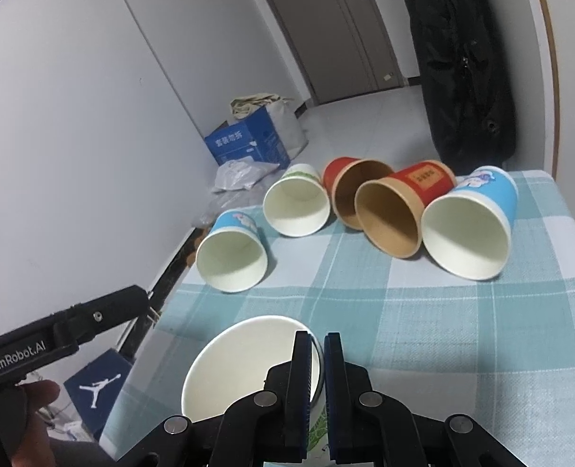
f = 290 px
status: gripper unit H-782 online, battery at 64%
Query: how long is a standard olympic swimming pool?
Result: An Olympic swimming pool is 50 metres long.
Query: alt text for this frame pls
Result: A black robot gripper at a paper cup on a checked table, with more cups lying behind it.
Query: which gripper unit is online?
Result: Gripper unit H-782 is online.
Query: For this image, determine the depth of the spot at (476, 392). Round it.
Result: 13 centimeters
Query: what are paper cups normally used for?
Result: holding drinks
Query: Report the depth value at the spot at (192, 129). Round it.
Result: 142 centimeters
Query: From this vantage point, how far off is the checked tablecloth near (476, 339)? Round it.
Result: 15 centimeters
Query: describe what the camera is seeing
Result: Several paper cups lie on their sides on a table with a blue-green and white checked cloth, with a black gripper in front of the nearest one.
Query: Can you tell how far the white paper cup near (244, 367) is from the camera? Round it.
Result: 14 centimeters
